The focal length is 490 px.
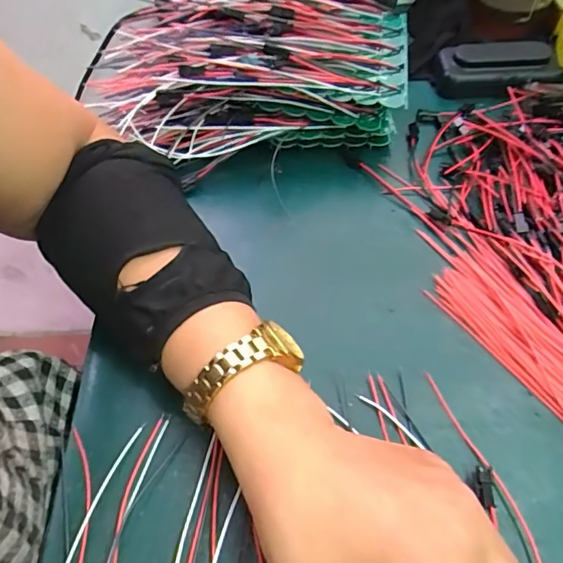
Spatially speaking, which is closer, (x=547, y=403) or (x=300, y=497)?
(x=300, y=497)

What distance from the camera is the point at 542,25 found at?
0.46 metres

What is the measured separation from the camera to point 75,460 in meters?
0.25

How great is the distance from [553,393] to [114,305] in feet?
0.78

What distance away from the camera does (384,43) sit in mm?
369

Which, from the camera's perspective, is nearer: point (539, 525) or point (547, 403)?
point (539, 525)

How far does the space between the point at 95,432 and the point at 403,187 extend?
257 mm

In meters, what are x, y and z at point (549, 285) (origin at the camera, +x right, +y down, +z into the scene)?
(0.165, 0.003, 0.297)

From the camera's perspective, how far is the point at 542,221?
0.32 m

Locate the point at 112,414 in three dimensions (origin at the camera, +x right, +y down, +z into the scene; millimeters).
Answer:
(-92, 72, 266)

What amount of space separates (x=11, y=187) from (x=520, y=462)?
285 mm

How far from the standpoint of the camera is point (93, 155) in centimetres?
26.9

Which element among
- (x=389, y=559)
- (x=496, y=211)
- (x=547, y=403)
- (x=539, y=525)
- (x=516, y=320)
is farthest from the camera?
(x=496, y=211)

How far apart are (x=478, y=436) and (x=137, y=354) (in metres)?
0.18

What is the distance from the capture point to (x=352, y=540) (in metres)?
0.17

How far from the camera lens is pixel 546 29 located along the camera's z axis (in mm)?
466

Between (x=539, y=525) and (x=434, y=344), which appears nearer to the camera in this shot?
(x=539, y=525)

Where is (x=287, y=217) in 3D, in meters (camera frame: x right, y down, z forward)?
(0.005, -0.047, 0.359)

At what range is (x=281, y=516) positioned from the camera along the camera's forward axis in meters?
0.18

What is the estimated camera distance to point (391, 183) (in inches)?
14.10

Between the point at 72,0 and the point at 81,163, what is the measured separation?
0.40 m

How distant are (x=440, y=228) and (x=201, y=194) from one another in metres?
0.17

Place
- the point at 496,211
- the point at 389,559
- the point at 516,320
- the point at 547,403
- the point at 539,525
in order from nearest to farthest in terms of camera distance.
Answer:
the point at 389,559 < the point at 539,525 < the point at 547,403 < the point at 516,320 < the point at 496,211
